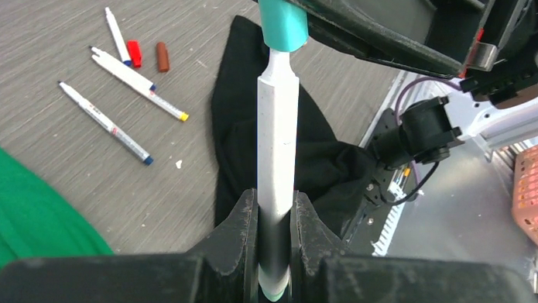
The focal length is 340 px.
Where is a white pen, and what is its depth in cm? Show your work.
Location: (86, 105)
Endpoints: (58, 81), (151, 162)
Size in pixels = √((151 - 58)² + (162 - 81)²) = 123 px
Real size ≈ 13.1 cm
Distance from the camera = focal length · real size / size in pixels = 340 · 13.1 / 123 = 36.2 cm
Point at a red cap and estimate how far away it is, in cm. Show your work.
Location: (133, 45)
Endpoints: (131, 40), (138, 67)
Size in pixels = √((138 - 131)² + (67 - 40)²) = 28 px
Real size ≈ 3.5 cm
Distance from the camera = focal length · real size / size in pixels = 340 · 3.5 / 28 = 42.5 cm
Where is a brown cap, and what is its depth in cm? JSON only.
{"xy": [161, 49], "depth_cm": 43.1}
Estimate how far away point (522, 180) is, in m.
0.757
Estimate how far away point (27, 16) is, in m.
0.370
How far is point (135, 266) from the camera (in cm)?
3.3
